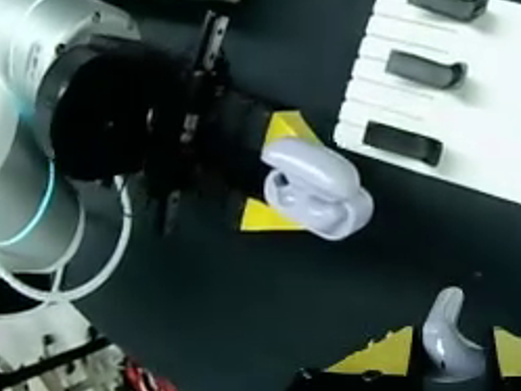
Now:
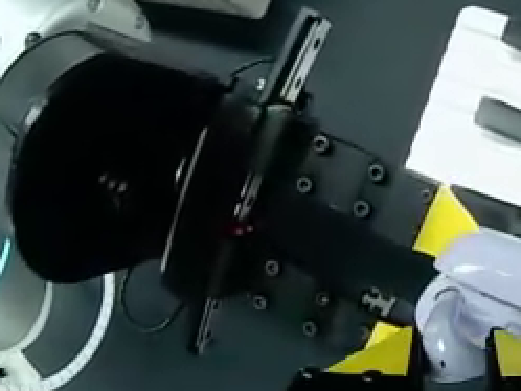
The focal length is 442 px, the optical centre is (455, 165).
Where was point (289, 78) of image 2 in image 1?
[206, 53]
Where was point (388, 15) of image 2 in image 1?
out of view
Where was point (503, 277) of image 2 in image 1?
[291, 161]
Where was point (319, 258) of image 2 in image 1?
[221, 161]
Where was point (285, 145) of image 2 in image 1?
[202, 95]
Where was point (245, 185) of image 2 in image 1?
[182, 120]
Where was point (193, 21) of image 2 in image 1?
[188, 7]
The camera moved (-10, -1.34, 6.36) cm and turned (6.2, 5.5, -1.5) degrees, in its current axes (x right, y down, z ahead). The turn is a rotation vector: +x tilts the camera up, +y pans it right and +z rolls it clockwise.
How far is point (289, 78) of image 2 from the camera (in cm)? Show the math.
Match in image 1: (206, 53)
Lens distortion: too large to triangulate
Depth ≈ 14.0 cm
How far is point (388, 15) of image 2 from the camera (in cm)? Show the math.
Match in image 1: out of view, so can't triangulate
Depth ≈ 32.7 cm
